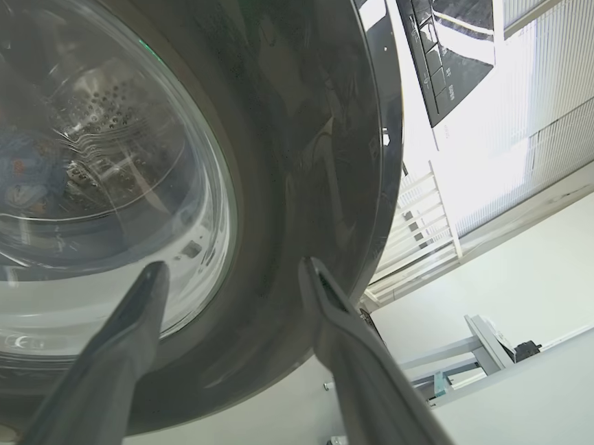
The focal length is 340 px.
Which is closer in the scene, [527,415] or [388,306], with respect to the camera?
[527,415]

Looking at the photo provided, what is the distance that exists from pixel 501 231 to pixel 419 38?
239.4cm

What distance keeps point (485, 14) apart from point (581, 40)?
5.806ft

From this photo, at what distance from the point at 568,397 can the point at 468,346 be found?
0.32 metres

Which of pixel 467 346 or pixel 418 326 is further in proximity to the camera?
pixel 418 326

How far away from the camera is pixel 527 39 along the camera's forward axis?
1.42 m

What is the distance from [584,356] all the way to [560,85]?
1235 millimetres

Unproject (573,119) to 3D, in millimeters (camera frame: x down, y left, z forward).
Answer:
(-547, -1451, 1931)

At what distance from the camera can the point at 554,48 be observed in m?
1.51

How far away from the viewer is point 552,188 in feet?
7.53

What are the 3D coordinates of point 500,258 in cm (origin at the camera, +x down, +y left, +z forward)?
(22.0, -123.2, 224.7)

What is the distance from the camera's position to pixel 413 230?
217.5 cm

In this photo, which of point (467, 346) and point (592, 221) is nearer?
point (467, 346)

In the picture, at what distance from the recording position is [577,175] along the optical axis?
7.431 feet

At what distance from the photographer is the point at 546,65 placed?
157.3 centimetres

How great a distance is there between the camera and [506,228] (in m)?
2.31

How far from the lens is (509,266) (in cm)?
221.1

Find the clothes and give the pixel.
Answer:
[3, 170]
